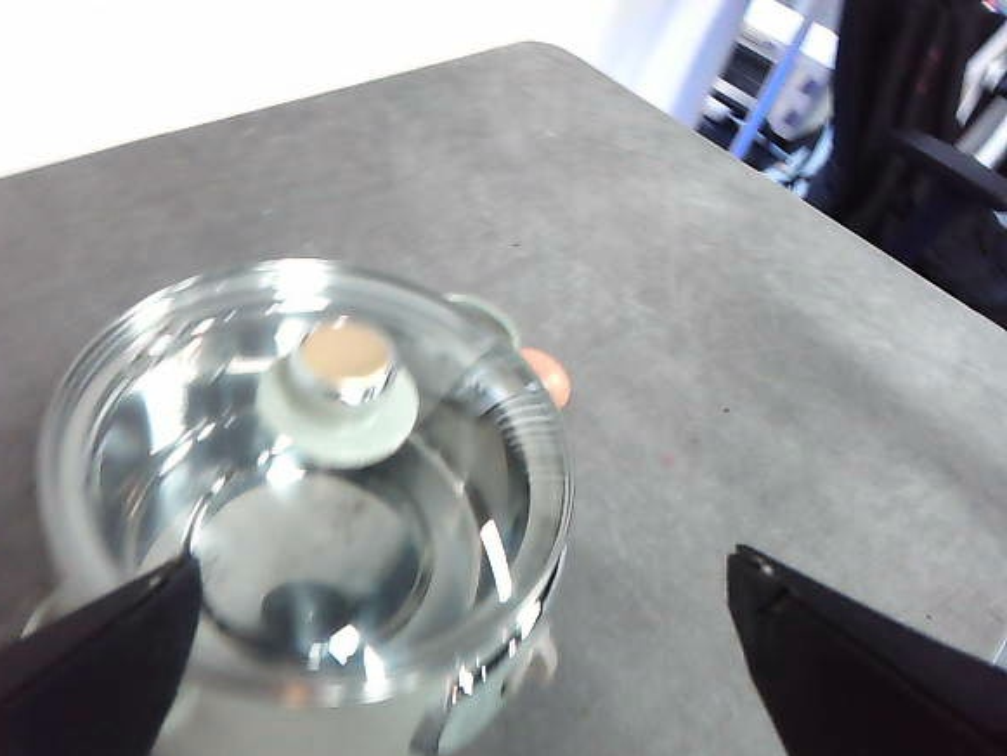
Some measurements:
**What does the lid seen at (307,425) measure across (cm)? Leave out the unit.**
23.7

